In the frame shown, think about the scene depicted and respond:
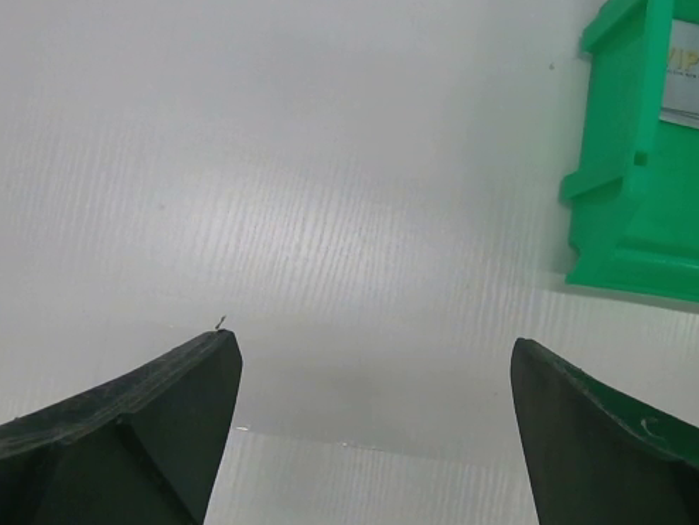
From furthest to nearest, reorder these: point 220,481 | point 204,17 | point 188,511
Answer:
point 204,17
point 220,481
point 188,511

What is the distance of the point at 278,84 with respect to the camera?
1.039 ft

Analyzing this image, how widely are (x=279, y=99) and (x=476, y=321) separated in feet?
0.546

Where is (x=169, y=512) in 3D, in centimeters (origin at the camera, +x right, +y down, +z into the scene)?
(-3.4, 4.8, 10.5)

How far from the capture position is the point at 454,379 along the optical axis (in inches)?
12.06

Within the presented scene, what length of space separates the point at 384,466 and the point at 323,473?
0.033m

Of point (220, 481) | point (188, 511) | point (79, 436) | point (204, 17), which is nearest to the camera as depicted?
point (79, 436)

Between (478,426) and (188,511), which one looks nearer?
(188,511)

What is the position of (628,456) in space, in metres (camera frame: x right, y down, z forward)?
(0.038, 0.026, 0.072)

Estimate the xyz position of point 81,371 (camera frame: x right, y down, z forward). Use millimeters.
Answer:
(-141, 58, 299)

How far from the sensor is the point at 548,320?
0.311 meters

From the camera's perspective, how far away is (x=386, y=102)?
318 mm

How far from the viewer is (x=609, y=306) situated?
0.314m

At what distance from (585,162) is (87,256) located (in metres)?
0.279

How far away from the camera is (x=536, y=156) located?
31.9cm

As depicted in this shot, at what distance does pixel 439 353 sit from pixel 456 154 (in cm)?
11.3

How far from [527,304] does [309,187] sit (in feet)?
0.461

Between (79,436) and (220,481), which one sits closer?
(79,436)

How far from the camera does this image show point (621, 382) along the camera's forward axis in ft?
1.019

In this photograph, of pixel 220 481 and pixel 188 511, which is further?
pixel 220 481

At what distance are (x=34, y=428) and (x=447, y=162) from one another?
0.874ft

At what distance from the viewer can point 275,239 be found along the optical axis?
30.9cm

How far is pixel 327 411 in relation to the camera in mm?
302
